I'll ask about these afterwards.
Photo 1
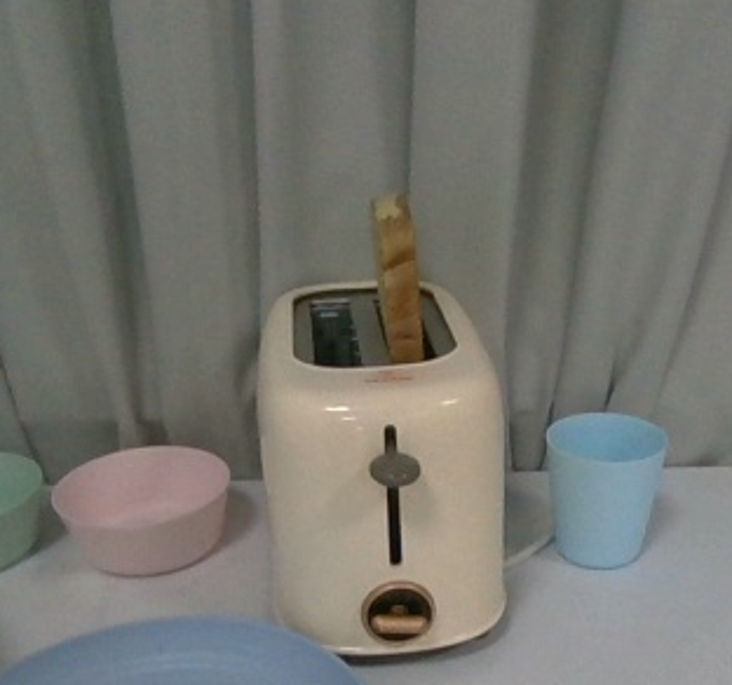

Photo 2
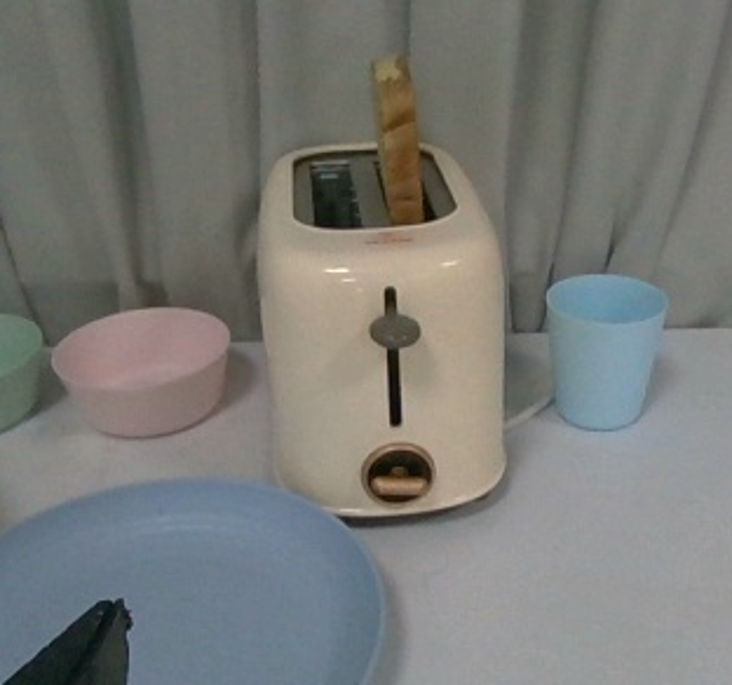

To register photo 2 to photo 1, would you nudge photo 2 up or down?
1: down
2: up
1
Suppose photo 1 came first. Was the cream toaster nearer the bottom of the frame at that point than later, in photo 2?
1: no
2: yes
2
